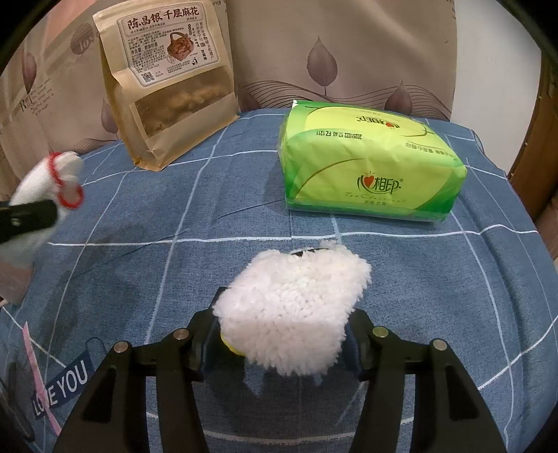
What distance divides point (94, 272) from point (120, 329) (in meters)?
0.070

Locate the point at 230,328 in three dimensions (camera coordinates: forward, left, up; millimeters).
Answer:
(86, 20, -40)

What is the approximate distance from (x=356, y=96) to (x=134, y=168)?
0.381 metres

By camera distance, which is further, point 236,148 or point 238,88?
point 238,88

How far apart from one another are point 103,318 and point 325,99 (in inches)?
16.80

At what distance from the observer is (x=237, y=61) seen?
261 millimetres

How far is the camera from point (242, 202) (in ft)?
0.574

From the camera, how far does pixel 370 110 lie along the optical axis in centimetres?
14.3

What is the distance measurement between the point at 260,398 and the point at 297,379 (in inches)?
0.85

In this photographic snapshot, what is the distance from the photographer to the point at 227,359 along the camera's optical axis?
99 millimetres

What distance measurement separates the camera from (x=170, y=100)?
7.68 inches

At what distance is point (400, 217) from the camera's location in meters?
0.143

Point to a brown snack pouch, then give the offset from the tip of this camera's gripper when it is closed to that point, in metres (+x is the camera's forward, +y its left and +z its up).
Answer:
[167, 90], offset (0.056, 0.131, 0.208)

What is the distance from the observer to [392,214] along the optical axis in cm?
14.2

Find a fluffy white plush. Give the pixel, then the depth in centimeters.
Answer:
(293, 309), 8.6 centimeters

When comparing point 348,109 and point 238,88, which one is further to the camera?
point 238,88

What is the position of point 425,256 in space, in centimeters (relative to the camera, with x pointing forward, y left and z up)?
(13.0, -10.8, -1.5)

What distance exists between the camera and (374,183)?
0.421ft

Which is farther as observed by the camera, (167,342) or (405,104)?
(405,104)

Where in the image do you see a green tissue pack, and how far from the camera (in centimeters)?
(366, 163), 12.1 centimeters
